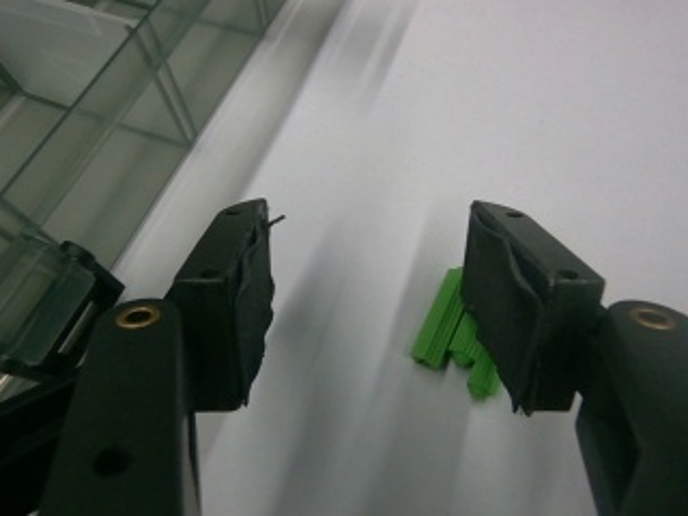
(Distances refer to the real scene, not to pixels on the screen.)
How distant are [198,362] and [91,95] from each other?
0.188 feet

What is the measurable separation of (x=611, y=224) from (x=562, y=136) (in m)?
0.030

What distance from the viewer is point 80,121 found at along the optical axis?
0.089 meters

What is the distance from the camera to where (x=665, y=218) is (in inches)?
4.80

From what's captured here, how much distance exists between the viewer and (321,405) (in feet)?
0.341

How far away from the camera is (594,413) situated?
0.222ft

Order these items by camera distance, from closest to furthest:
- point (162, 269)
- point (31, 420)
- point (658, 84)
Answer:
1. point (31, 420)
2. point (162, 269)
3. point (658, 84)

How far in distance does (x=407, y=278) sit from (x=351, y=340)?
21 mm

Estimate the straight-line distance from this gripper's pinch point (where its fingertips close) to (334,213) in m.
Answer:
0.019

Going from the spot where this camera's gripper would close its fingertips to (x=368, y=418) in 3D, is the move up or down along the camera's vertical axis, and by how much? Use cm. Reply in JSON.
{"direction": "down", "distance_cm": 4.0}

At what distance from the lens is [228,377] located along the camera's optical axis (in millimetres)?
75

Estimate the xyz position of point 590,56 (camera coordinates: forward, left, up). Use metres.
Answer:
(0.147, -0.077, 0.063)

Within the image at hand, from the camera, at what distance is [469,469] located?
98 mm

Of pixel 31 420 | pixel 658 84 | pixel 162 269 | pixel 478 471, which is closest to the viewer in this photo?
pixel 31 420

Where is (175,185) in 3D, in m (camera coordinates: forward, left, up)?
(0.131, 0.048, 0.020)

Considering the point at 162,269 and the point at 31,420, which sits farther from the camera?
the point at 162,269

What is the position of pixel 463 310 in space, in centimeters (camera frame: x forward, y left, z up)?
(10.9, -2.8, -1.2)

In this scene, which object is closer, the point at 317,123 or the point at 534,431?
the point at 534,431

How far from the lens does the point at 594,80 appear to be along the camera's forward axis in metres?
0.143

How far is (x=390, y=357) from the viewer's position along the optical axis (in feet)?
0.354

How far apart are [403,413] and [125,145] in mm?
87

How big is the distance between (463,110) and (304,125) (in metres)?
0.048

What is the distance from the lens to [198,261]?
7.7 centimetres

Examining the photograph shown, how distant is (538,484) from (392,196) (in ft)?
0.247

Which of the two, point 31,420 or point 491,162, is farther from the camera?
point 491,162

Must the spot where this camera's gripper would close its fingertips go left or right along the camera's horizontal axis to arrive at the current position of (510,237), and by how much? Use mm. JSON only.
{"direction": "right", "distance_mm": 27}

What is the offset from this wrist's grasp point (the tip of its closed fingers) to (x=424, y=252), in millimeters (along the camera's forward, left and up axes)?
(12, -17, -3)
